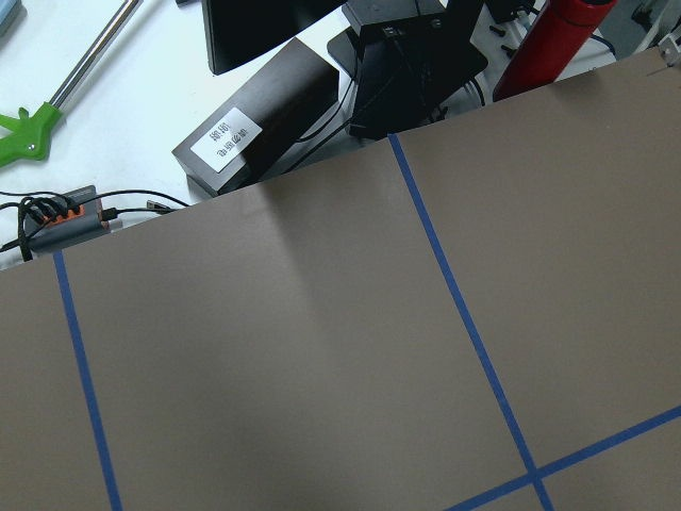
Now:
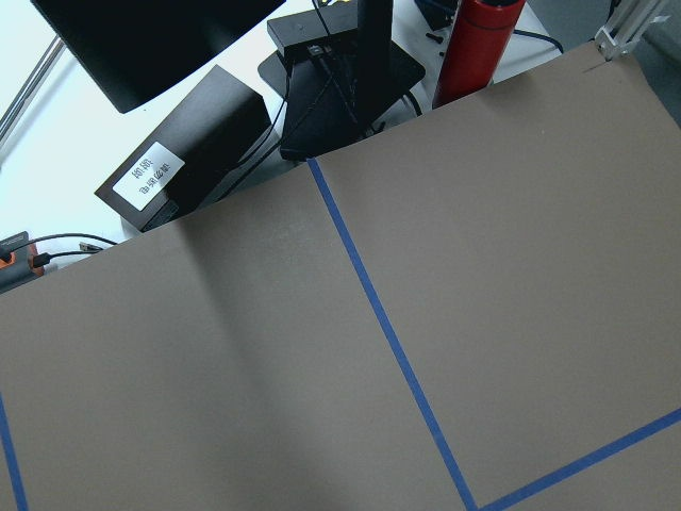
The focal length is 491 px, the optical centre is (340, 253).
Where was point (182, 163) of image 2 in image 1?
[259, 129]
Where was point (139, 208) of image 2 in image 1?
[217, 169]
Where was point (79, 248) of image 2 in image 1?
[146, 205]
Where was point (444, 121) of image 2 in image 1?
[517, 110]
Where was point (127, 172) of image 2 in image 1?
[205, 134]
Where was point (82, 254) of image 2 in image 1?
[148, 212]
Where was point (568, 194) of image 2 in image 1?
[626, 187]
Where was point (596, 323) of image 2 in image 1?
[646, 307]
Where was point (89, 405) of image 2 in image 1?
[167, 353]
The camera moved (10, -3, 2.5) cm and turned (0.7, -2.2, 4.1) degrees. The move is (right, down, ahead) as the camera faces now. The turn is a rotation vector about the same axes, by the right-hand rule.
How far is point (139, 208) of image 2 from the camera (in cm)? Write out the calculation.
In image 1: (217, 169)
Lens distortion: small
Corrected for the turn = (217, 169) rotated by (-0.7, 2.2, -4.1) degrees = (232, 184)
Parallax in x = 232 - 139 = 93 px
Pixels from centre = 232 - 340 = -108 px
Depth = (focal length * move right - pixels from centre * move ahead) / parallax = (491 * 10 - (-108) * 2.5) / 93 = (4910 - (-270)) / 93 = 5180 / 93 = 55.7 cm
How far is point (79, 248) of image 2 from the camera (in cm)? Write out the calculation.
In image 1: (146, 205)
Lens distortion: small
Corrected for the turn = (146, 205) rotated by (-0.7, 2.2, -4.1) degrees = (165, 225)
Parallax in x = 165 - 79 = 86 px
Pixels from centre = 165 - 340 = -175 px
Depth = (focal length * move right - pixels from centre * move ahead) / parallax = (491 * 10 - (-175) * 2.5) / 86 = (4910 - (-437.5)) / 86 = 5347.5 / 86 = 62.2 cm
